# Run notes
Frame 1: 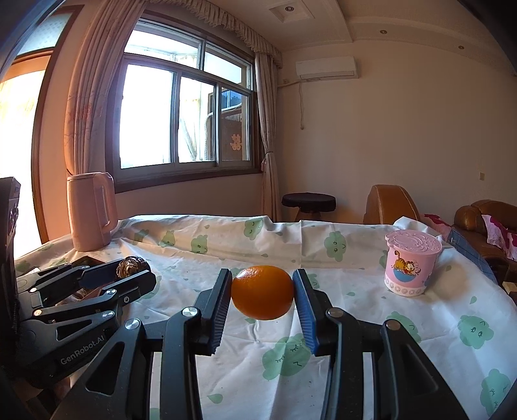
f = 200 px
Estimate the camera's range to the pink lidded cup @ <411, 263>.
About 22.2 cm

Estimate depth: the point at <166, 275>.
About 31.6 cm

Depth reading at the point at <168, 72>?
About 121.2 cm

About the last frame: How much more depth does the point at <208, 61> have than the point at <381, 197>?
About 45.1 cm

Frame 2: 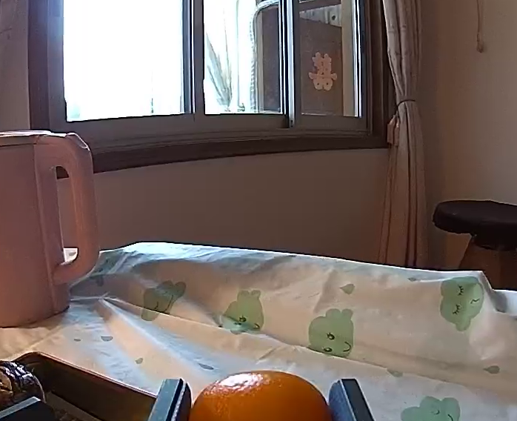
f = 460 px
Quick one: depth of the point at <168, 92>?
About 155.2 cm

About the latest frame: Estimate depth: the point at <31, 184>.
About 45.2 cm

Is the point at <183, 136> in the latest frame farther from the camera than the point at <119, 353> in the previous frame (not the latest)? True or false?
True

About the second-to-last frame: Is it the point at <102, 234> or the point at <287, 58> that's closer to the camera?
The point at <102, 234>

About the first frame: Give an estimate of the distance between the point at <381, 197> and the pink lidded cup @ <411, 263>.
About 110.0 cm

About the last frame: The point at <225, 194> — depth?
About 164.3 cm

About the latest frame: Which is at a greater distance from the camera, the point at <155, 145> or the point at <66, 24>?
The point at <155, 145>

